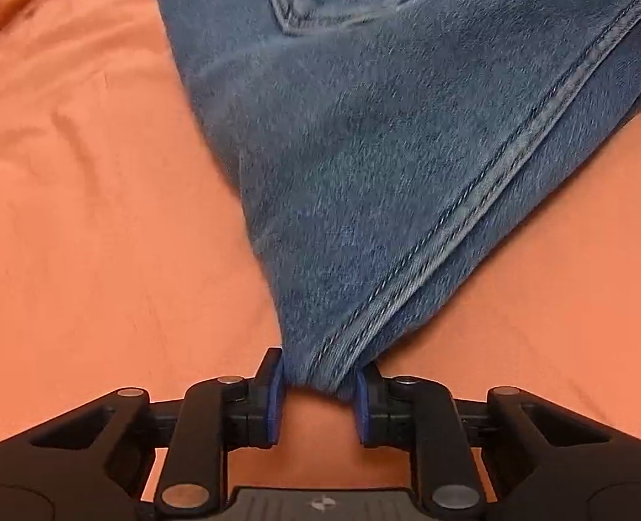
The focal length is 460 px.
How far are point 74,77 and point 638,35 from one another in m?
0.386

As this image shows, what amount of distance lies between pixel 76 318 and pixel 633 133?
28.0 cm

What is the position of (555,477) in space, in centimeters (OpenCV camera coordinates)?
(3.6, 3.3, 5.7)

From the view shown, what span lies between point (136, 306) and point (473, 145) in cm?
15.3

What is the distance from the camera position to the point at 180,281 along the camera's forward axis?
0.191m

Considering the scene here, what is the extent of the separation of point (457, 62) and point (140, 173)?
171 millimetres

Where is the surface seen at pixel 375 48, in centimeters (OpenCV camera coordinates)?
(2.1, -8.2, 16.3)

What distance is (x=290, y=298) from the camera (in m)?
0.151

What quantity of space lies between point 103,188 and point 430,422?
219 mm

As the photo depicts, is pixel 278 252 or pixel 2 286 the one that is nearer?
pixel 278 252

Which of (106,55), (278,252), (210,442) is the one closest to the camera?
(210,442)

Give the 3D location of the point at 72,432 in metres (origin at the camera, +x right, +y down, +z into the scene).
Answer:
(-0.049, 0.034, 0.076)

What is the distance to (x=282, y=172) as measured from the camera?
0.546 ft

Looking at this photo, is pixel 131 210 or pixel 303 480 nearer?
pixel 303 480

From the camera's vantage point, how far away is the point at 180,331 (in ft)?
0.589

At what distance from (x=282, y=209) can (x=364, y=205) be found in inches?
1.24

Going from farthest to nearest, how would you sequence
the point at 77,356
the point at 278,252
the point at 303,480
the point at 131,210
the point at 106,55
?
the point at 106,55 > the point at 131,210 > the point at 77,356 > the point at 278,252 > the point at 303,480

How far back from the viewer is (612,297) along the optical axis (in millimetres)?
142

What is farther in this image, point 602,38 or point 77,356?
point 77,356

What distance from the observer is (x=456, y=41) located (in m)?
0.153

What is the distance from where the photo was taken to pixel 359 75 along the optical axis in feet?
0.532

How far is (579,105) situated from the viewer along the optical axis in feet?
0.487

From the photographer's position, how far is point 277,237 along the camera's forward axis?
162mm
